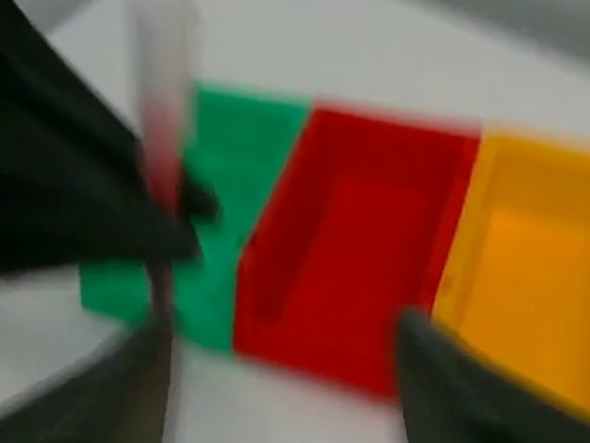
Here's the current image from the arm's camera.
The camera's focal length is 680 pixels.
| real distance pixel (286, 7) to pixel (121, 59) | 171 mm. |
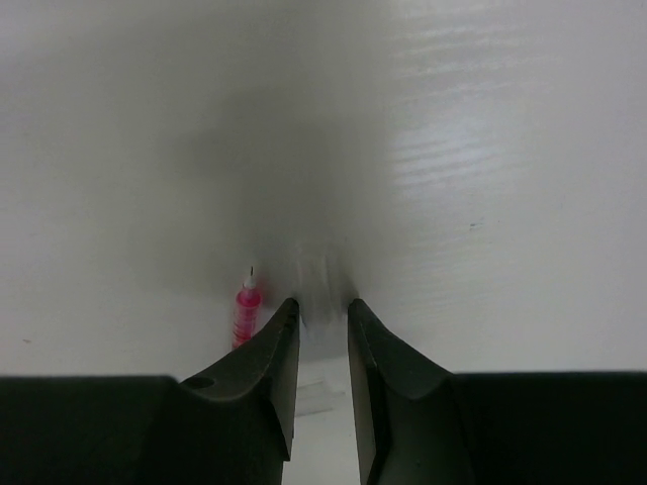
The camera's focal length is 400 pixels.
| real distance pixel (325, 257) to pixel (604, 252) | 96 mm. |
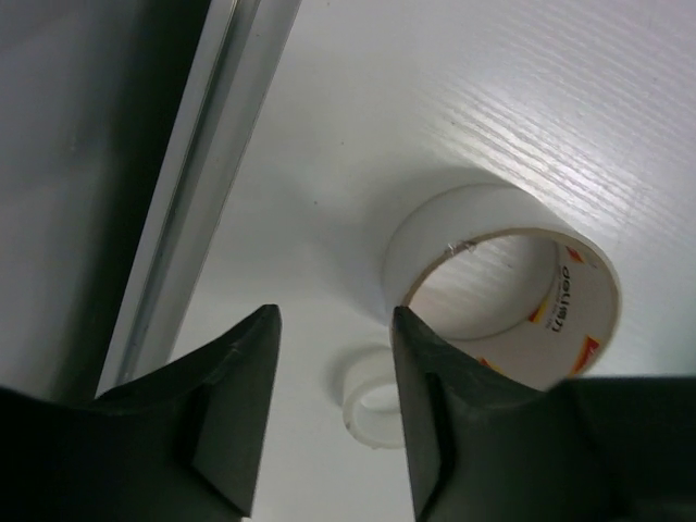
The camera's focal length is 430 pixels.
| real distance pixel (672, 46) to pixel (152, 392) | 193 mm. |
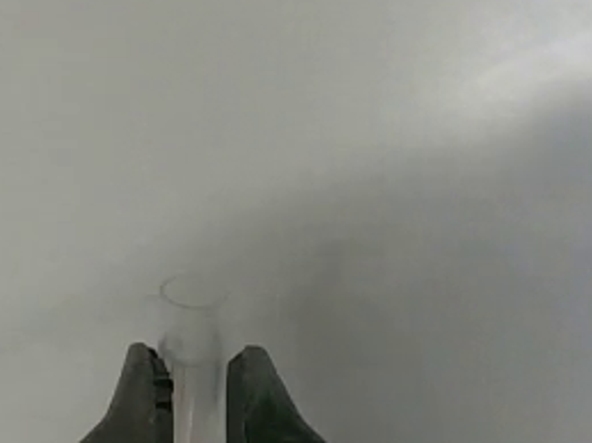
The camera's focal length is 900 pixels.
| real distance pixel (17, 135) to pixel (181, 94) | 48 mm. |
